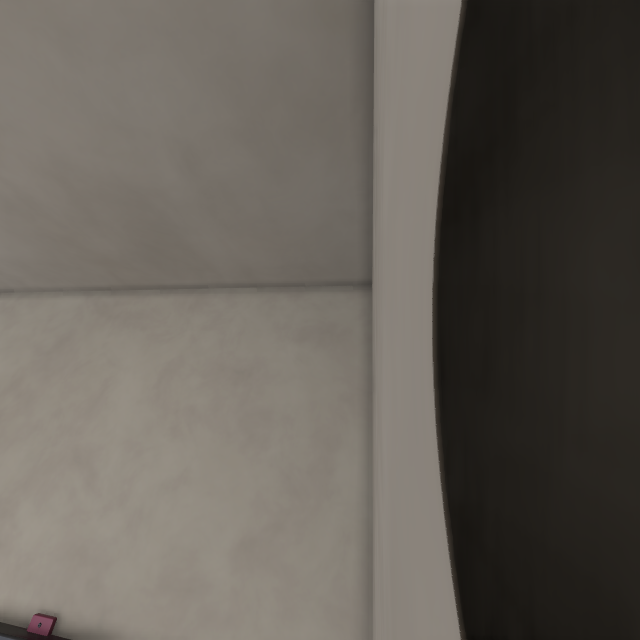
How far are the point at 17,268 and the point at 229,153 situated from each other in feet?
3.61

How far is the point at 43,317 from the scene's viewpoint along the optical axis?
1.16 m

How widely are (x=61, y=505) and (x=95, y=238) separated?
0.79 metres

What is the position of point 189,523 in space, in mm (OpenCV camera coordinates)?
(-331, 517, 714)

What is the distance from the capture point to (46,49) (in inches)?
18.98

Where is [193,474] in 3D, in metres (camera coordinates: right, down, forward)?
(-0.346, 0.423, 0.770)

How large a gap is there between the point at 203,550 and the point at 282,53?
3.418 feet

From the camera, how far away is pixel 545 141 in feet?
0.45

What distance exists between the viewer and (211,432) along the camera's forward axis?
0.82 meters

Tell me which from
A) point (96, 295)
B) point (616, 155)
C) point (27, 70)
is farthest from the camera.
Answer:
point (96, 295)

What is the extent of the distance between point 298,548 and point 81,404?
82.9cm

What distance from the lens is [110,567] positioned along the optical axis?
69.5cm

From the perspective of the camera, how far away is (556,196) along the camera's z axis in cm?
13.0

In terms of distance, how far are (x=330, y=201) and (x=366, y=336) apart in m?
0.41

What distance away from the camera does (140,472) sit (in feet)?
2.61

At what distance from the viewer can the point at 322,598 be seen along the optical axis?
0.61 metres

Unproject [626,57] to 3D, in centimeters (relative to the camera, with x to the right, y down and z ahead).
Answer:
(10.3, -8.8, 9.4)

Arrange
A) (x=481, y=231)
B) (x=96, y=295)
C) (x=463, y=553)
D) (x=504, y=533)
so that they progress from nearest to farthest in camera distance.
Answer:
(x=504, y=533) → (x=481, y=231) → (x=463, y=553) → (x=96, y=295)

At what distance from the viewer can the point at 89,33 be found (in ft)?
1.50

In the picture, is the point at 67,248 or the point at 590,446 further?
the point at 67,248

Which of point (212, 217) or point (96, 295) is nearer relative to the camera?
point (212, 217)

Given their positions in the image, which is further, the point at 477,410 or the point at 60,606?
the point at 60,606

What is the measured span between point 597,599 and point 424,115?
0.578ft
